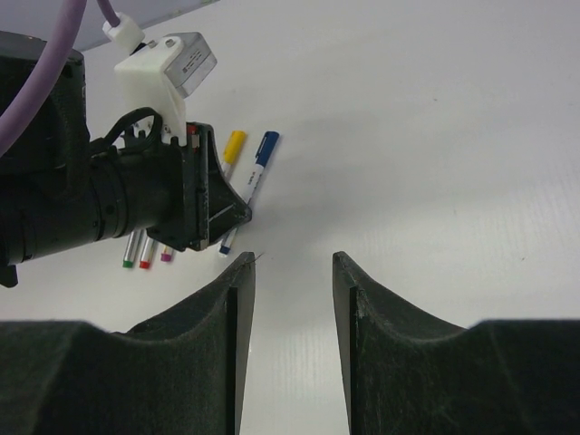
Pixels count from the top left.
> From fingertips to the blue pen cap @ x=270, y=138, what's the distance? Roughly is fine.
approx. 26 centimeters
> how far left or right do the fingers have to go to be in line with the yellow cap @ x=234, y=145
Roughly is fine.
left: 7 centimeters
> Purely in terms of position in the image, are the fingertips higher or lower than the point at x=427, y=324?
higher
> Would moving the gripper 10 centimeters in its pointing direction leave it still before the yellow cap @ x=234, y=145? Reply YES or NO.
YES
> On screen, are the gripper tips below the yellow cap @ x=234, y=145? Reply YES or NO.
YES
